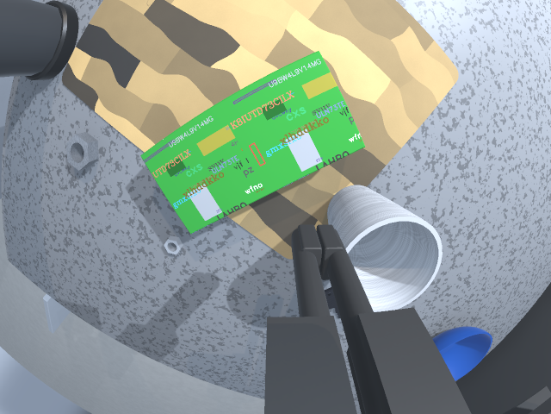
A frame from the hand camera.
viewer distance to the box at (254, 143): 6.7 in
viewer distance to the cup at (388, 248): 7.9 in
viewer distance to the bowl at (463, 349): 12.1 in
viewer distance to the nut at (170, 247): 9.7 in
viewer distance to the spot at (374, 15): 6.5 in
